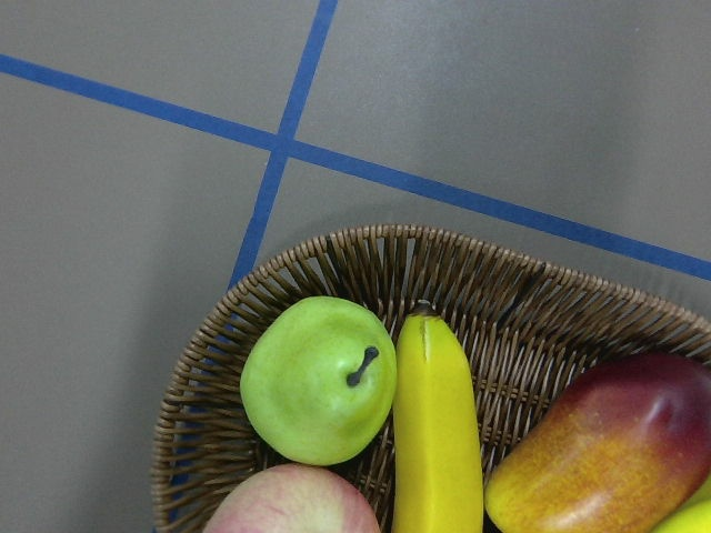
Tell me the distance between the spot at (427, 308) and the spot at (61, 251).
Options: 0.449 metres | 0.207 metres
0.207 metres
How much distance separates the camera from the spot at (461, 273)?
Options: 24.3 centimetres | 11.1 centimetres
24.3 centimetres
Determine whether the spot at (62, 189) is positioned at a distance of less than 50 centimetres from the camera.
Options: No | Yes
Yes
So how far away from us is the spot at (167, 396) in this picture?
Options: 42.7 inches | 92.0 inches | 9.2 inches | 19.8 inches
9.2 inches
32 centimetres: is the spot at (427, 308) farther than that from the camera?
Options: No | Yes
No
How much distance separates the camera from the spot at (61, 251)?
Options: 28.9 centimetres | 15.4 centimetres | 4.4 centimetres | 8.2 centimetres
28.9 centimetres
